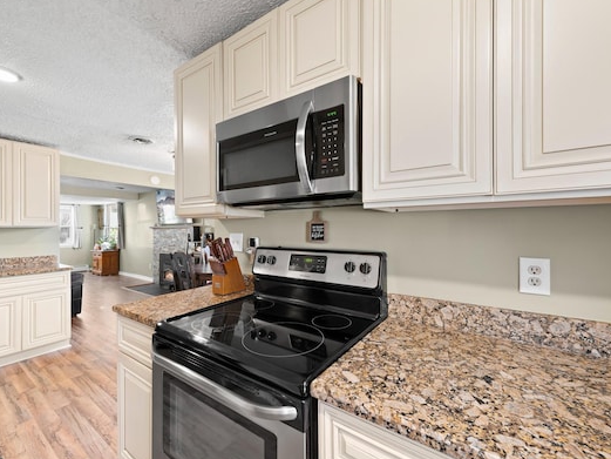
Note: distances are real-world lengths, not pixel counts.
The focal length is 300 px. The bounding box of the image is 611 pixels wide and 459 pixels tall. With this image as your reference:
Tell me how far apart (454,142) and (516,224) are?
0.40 meters

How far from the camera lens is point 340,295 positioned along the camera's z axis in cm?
135

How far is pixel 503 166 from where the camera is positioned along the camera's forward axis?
825mm

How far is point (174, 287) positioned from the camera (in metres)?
6.06

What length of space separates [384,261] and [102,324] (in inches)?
166

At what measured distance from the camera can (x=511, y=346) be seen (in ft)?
3.26

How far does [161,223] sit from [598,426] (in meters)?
7.63

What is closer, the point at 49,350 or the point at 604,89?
the point at 604,89

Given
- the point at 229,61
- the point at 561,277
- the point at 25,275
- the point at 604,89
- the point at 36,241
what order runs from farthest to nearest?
the point at 36,241 > the point at 25,275 > the point at 229,61 > the point at 561,277 > the point at 604,89

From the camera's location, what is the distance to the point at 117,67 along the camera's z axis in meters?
1.79

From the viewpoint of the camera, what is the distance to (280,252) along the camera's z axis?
158 centimetres

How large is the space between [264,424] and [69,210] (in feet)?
37.7

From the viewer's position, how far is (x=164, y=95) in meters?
2.22

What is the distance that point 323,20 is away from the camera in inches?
44.7

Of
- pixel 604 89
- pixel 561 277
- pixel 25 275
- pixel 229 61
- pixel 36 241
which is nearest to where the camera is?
pixel 604 89

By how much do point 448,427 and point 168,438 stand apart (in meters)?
1.06

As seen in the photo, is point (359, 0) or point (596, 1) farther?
point (359, 0)

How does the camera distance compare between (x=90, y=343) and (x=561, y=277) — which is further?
(x=90, y=343)

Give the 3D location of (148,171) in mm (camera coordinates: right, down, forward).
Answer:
(-2601, -944, 4917)

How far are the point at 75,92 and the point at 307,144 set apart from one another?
6.60 ft

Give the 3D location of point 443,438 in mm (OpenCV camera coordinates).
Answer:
(260, 395, 574)

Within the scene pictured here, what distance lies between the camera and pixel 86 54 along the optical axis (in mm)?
1649

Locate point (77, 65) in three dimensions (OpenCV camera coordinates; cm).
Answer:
(-134, -96, 175)
